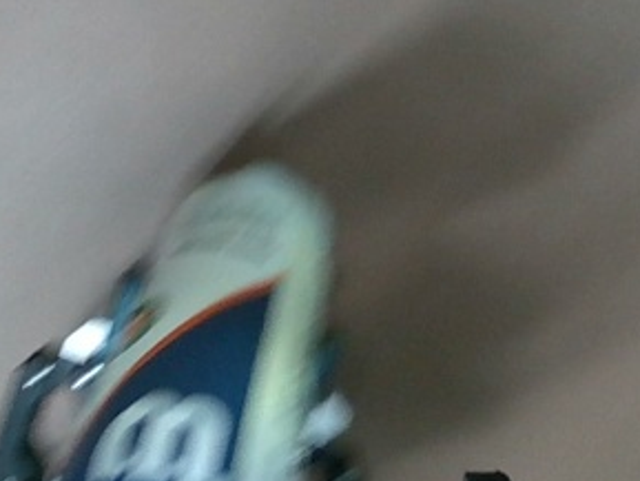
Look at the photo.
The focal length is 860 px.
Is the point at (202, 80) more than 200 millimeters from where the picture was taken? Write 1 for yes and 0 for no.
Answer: 1
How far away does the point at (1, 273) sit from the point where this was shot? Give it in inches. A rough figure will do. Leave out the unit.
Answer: 17
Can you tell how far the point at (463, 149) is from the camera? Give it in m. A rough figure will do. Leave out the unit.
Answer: 0.38
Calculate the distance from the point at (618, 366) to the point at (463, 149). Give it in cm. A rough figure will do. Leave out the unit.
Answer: 14
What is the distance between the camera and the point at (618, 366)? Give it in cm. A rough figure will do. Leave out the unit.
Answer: 43
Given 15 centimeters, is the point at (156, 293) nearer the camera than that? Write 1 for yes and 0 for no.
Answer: 0
